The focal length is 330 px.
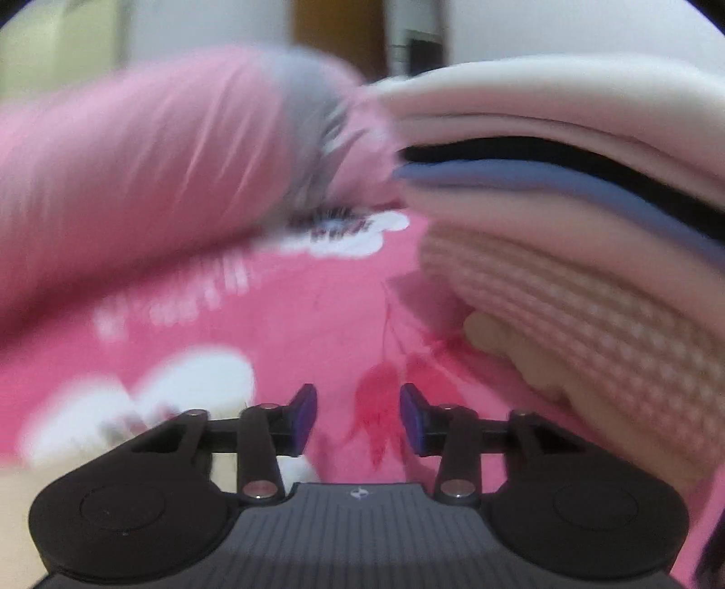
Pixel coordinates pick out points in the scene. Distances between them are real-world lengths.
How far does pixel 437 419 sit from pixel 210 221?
1.161ft

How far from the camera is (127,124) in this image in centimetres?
23.1

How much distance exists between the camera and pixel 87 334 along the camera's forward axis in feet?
0.807

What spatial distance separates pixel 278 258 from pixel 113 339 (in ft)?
0.642

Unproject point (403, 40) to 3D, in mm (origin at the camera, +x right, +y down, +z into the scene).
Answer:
(345, -2044, 1910)

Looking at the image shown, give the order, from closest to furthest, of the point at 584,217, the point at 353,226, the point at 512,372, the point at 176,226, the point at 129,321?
the point at 584,217 < the point at 512,372 < the point at 129,321 < the point at 176,226 < the point at 353,226

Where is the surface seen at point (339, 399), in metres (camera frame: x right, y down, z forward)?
(-0.011, 0.053, 0.201)

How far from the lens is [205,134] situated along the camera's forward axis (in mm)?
290

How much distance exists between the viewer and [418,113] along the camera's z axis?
0.178 meters

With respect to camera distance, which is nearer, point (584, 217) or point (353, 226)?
point (584, 217)

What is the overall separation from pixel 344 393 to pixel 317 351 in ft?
0.146

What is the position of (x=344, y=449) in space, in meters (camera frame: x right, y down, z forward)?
(-0.007, 0.073, 0.172)

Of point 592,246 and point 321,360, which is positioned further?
point 321,360

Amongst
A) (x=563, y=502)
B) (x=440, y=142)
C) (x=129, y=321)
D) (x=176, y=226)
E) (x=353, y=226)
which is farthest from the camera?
(x=353, y=226)

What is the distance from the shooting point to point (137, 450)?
0.226 ft

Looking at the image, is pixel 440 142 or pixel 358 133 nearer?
pixel 440 142

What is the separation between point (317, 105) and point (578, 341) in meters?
0.418

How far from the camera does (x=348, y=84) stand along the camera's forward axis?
45.2 centimetres

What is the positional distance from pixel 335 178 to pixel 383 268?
196 millimetres

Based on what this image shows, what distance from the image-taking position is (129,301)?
0.290 m

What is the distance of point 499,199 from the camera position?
16.1 centimetres

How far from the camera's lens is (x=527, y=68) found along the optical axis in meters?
0.099

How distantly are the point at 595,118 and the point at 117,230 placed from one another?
0.385 metres
